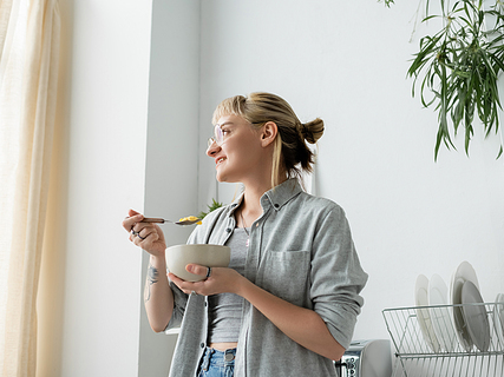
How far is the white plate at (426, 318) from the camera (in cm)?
144.3
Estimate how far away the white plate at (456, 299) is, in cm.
138.7
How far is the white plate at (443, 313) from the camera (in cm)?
150.7
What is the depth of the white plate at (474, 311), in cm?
137.4
